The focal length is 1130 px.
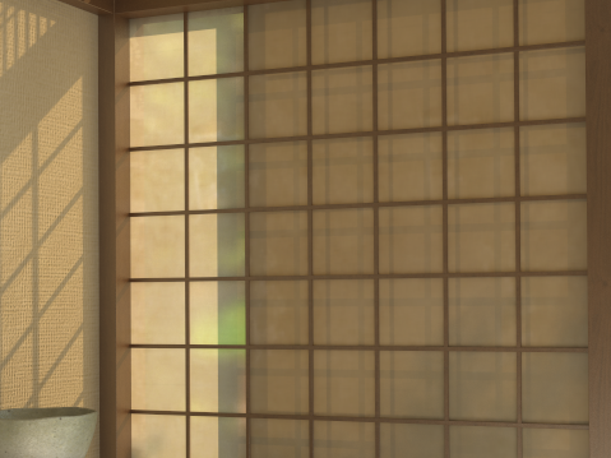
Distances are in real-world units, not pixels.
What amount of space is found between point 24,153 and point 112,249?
0.52 m

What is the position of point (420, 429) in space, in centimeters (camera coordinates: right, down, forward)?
(39, 69, 383)

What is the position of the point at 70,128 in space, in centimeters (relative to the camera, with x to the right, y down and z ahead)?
(-85, -36, 422)

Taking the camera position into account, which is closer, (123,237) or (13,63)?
(13,63)

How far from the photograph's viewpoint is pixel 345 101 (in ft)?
13.2

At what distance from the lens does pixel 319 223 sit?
404 cm

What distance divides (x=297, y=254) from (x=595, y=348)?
3.74ft

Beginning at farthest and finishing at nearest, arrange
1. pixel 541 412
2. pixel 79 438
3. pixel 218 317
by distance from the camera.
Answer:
pixel 218 317
pixel 541 412
pixel 79 438

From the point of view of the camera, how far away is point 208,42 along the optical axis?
4.29 meters

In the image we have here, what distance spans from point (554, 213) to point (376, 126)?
0.71m

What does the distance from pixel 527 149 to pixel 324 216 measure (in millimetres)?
768

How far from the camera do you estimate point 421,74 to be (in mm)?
3901

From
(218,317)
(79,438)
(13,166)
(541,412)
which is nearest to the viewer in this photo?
(79,438)

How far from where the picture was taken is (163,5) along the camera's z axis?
4.27 m

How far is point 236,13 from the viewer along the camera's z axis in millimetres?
4240

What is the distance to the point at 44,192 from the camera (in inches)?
160

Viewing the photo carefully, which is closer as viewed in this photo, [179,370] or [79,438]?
[79,438]

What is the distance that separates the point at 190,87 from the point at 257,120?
0.31 meters

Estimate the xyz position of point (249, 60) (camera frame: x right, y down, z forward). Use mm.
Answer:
(-202, -614, 4205)

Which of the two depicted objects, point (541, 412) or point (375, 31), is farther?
point (375, 31)

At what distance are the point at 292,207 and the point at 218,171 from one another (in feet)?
1.12

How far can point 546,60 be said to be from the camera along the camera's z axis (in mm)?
3707

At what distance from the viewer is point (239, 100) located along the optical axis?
421cm
